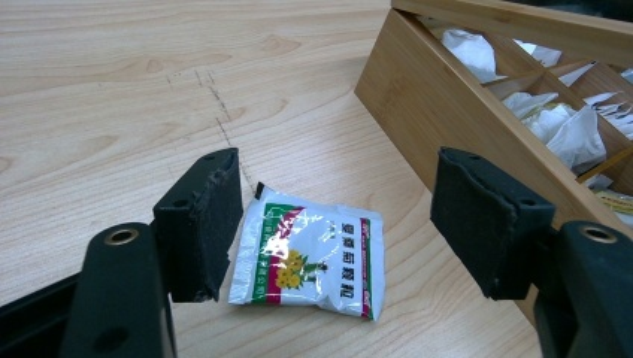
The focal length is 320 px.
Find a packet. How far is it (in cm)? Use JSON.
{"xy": [311, 252], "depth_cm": 17.0}
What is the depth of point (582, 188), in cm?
15.2
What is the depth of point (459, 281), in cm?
19.4
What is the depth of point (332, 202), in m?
0.203
